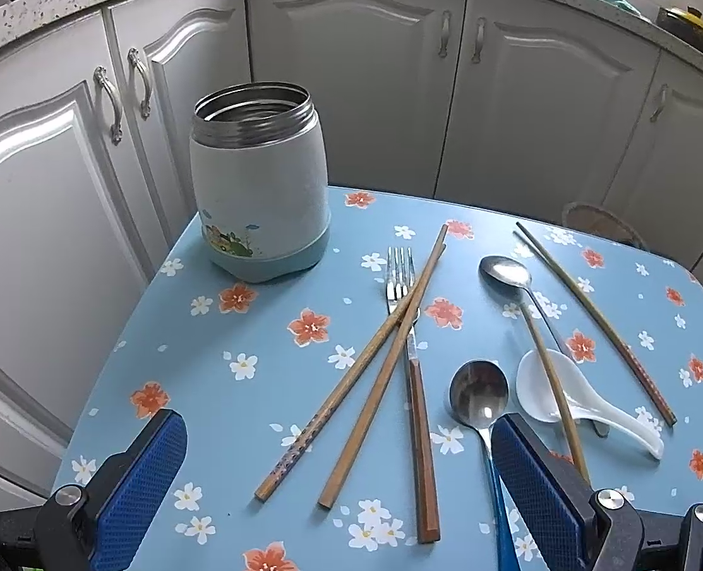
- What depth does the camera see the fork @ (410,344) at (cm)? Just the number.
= 25.5
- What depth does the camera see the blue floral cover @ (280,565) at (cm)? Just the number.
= 16.4
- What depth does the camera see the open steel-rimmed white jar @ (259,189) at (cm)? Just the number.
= 24.0
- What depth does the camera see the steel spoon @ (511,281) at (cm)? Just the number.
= 29.5
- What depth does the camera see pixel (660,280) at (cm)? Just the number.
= 33.2
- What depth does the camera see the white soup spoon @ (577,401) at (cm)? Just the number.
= 22.7
